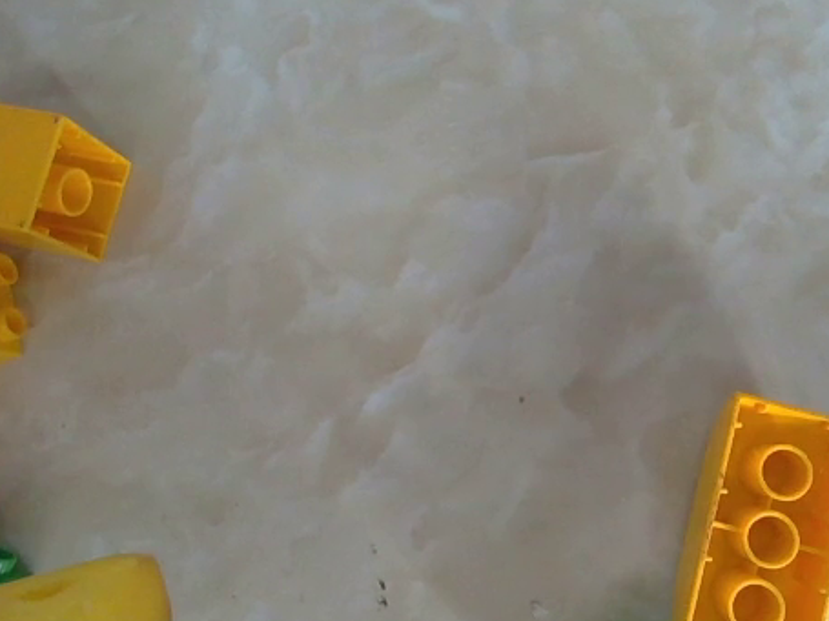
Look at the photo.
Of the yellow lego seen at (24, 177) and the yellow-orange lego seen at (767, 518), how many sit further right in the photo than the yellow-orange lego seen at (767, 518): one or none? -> none
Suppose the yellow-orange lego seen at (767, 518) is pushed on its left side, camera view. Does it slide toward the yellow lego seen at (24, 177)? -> no
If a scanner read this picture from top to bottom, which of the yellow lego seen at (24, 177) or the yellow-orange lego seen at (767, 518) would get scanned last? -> the yellow-orange lego
